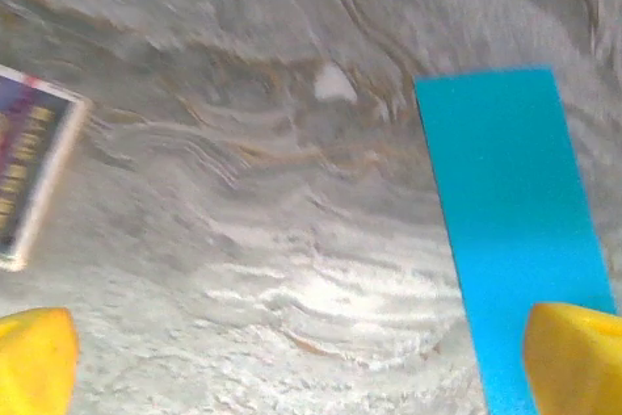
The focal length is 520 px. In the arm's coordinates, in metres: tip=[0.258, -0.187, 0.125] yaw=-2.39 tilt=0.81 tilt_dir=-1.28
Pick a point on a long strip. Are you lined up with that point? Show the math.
Long strip: pixel (526, 248)
Going straight down, the gripper lands at: (171, 307)
Offset right in the picture ≈ 0.179 m
Offset up in the picture ≈ 0.024 m
Picture right, in the arm's axes = (cos(yaw), sin(yaw)) = (cos(-2.39), sin(-2.39)) = (-0.731, -0.683)
Picture up, in the arm's axes = (-sin(yaw), cos(yaw)) = (0.683, -0.731)
Move = offset right × picture right + offset up × picture up = 0.179 × (-0.731, -0.683) + 0.024 × (0.683, -0.731) = (-0.114, -0.140) m
New position = tip + move = (0.258, -0.187) + (-0.114, -0.140) = (0.144, -0.327) m
Distance to move = √((-0.114)² + (-0.140)²) = 0.181 m
Lined up (within 0.02 m)? 0.181 ≥ 0.02, so no
